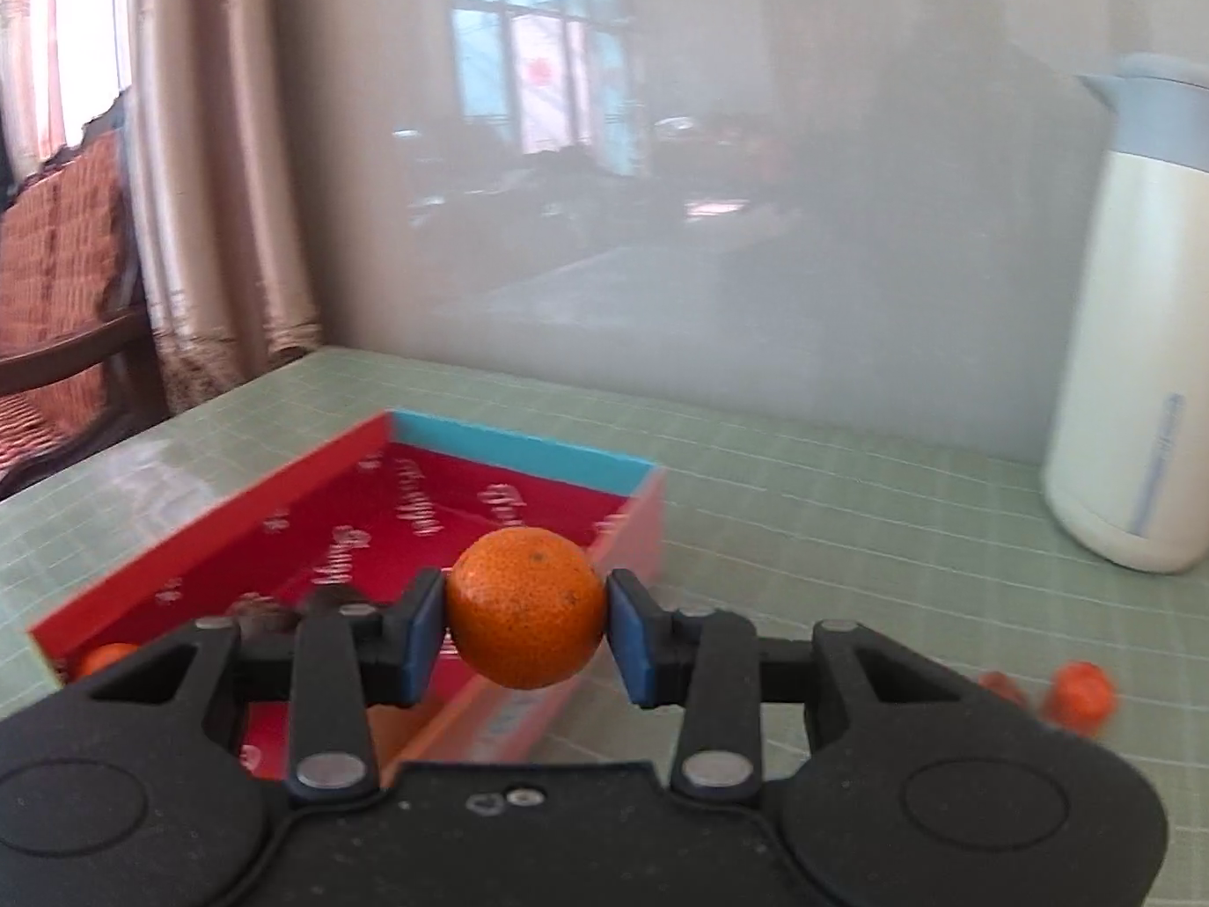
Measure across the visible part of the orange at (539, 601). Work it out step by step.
True size ≈ 3.0 cm
Edge pixels: (452, 631), (601, 581)
Size in pixels = √((601 - 452)² + (631 - 581)²) = 157 px
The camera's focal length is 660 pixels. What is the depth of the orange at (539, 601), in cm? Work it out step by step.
Distance = focal length · true size / size in pixels = 660 · 3.0 / 157 = 12.6 cm
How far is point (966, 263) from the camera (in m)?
0.357
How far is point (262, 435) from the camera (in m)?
0.501
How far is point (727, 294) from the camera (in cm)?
47.6
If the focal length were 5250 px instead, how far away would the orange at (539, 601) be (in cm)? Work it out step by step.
Distance = focal length · true size / size in pixels = 5250 · 3.0 / 157 = 100.3 cm
